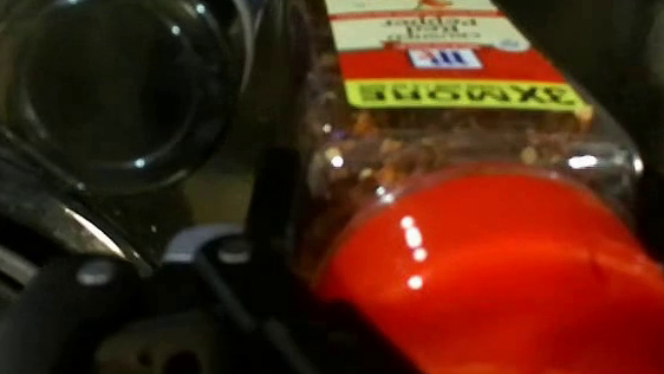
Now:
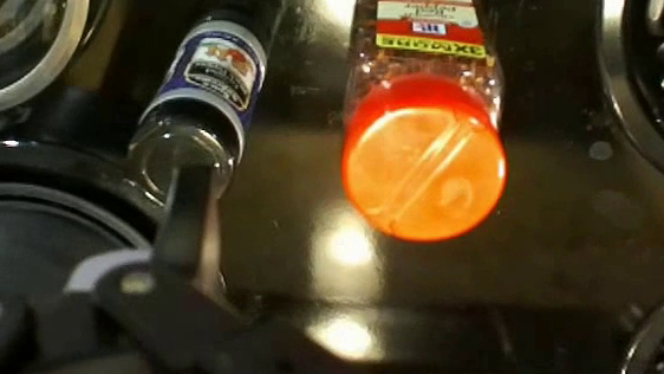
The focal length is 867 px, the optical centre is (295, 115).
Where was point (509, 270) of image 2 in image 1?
out of view
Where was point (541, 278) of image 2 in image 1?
out of view
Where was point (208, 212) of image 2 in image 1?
on the gripper
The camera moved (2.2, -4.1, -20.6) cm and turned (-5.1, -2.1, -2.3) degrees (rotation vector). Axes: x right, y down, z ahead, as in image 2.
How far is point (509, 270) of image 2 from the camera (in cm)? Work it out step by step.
In image 1: out of view, so can't triangulate
Depth ~ 49.9 cm
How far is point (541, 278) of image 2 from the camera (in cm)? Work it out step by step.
In image 1: out of view, so can't triangulate
Depth ~ 49.9 cm
